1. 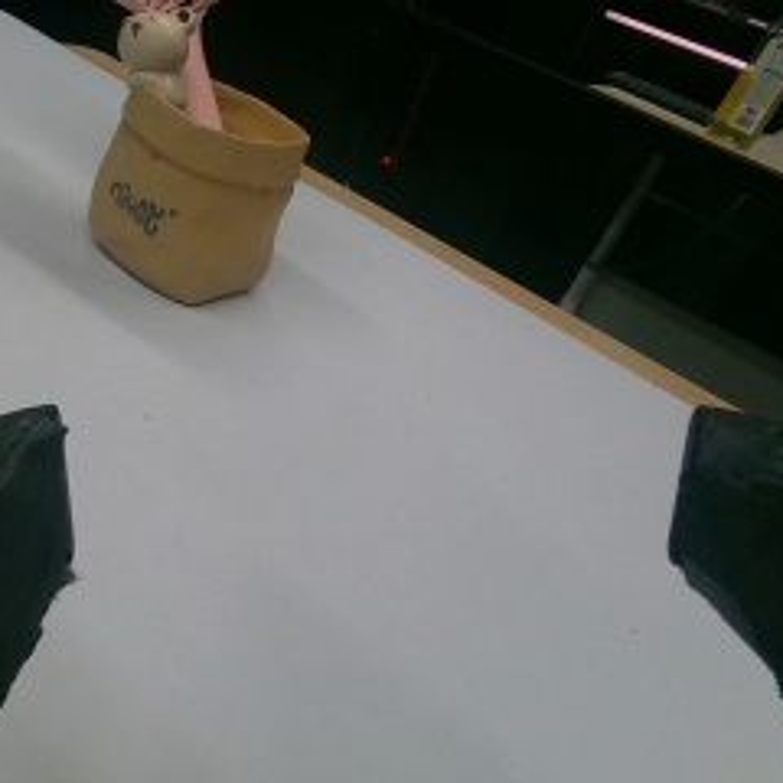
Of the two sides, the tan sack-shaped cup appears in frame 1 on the left.
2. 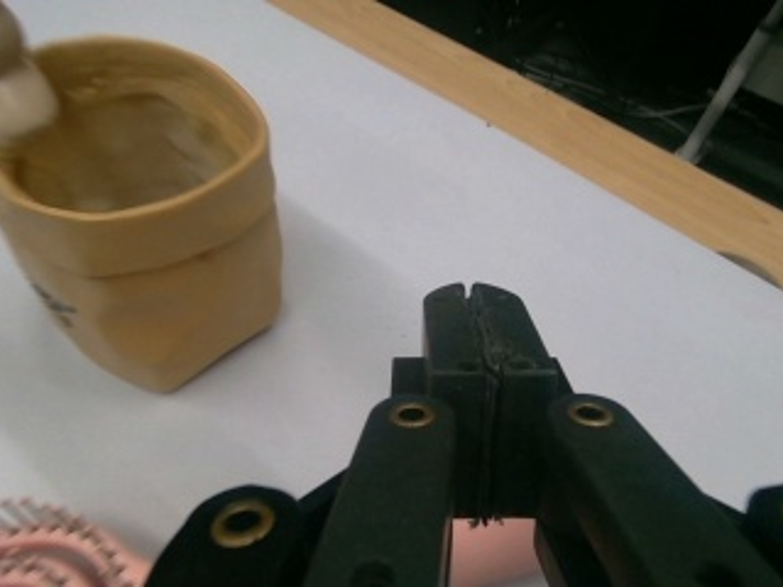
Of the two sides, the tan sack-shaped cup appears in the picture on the left.
